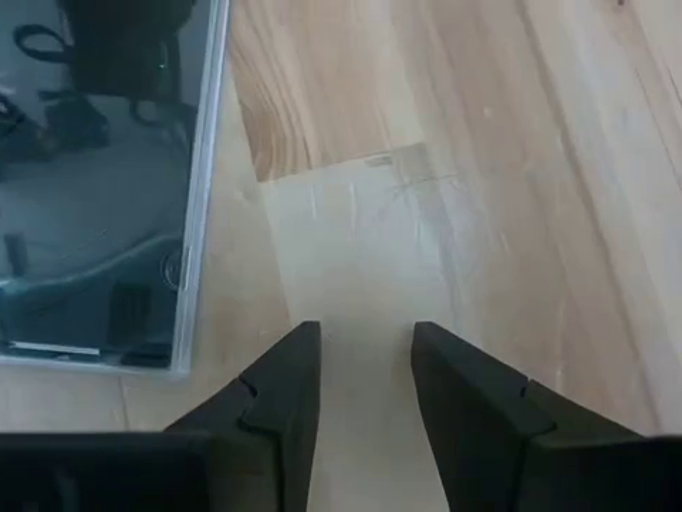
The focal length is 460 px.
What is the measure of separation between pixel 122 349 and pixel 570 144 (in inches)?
4.73

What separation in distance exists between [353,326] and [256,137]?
2.06 inches

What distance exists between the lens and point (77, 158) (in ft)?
0.371

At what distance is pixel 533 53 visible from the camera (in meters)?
0.118

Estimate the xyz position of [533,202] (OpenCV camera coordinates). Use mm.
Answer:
(47, -13, 114)

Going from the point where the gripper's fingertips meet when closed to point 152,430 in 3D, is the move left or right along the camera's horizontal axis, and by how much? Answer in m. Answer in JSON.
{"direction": "left", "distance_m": 0.051}

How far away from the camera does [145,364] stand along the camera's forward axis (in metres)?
0.109

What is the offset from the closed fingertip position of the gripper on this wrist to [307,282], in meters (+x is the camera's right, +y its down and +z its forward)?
(-0.015, -0.013, 0.002)

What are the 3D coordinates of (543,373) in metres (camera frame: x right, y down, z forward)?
(0.048, 0.028, 0.110)

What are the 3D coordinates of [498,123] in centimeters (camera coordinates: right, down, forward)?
(3.9, -3.3, 11.6)

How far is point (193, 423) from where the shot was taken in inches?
2.36

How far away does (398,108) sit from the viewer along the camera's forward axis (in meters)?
0.116

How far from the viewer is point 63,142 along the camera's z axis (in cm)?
11.3

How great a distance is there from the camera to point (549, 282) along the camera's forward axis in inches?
4.42

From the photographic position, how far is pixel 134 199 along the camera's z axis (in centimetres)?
11.2

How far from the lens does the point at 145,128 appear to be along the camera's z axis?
0.375ft

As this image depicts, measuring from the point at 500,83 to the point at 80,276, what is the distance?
11.5 centimetres

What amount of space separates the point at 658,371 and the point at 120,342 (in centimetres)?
12.8

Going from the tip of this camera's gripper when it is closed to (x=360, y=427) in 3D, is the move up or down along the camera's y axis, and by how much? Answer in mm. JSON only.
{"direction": "down", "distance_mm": 21}

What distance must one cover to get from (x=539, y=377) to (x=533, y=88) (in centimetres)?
7.1

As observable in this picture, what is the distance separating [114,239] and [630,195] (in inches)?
4.99

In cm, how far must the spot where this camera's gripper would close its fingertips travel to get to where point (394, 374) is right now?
1.0
